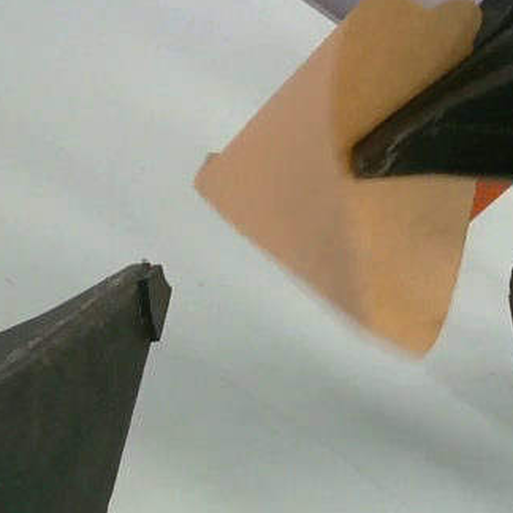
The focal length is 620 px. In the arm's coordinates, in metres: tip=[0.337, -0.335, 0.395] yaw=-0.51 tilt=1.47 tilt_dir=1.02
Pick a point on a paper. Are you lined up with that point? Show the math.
Paper: pixel (374, 244)
Going straight down, the gripper lands at: (175, 498)
Offset right in the image ≈ 0.028 m
Offset up in the image ≈ 0.036 m
Image right, in the arm's axes = (cos(yaw), sin(yaw)) = (cos(-0.51), sin(-0.51)) = (0.873, -0.488)
Image up, in the arm's axes = (-sin(yaw), cos(yaw)) = (0.488, 0.873)
Move = offset right × image right + offset up × image up = 0.028 × (0.873, -0.488) + 0.036 × (0.488, 0.873) = (0.042, 0.018) m
Goal = tip + move = (0.337, -0.335) + (0.042, 0.018) = (0.379, -0.317) m
Distance to move = √(0.042² + 0.018²) = 0.046 m
Lined up (within 0.02 m)? 0.046 ≥ 0.02, so no
